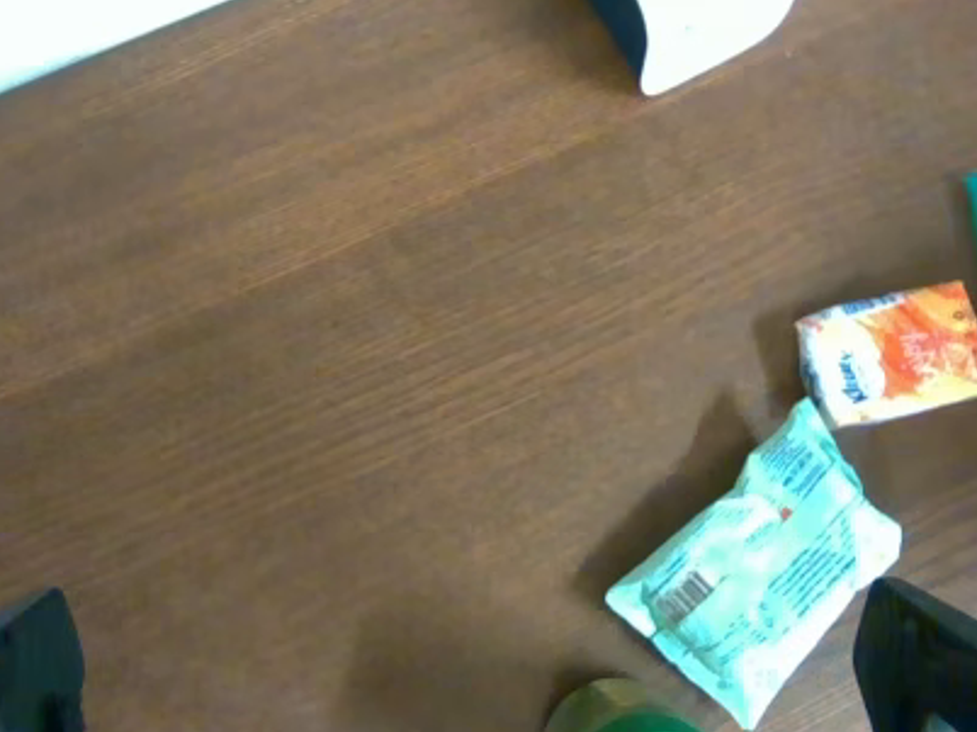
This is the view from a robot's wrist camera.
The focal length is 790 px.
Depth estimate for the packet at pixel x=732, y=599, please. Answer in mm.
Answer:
About 340 millimetres.
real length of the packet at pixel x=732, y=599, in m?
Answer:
About 0.111 metres.
